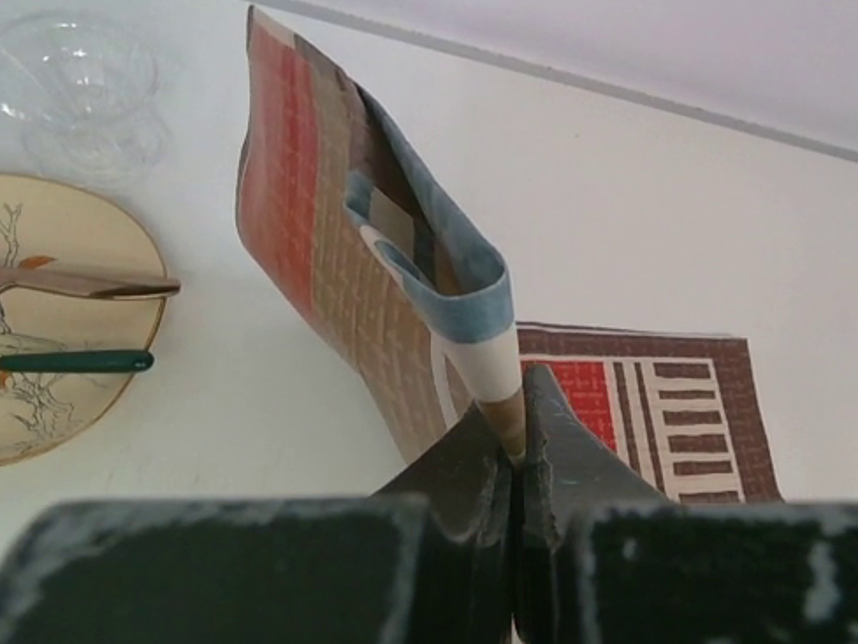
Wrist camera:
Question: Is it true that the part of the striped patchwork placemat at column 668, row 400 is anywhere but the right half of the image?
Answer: no

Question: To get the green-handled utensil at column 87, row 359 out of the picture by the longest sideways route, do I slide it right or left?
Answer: right

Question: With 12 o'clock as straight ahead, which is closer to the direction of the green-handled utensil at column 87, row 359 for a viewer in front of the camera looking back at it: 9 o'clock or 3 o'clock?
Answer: 3 o'clock

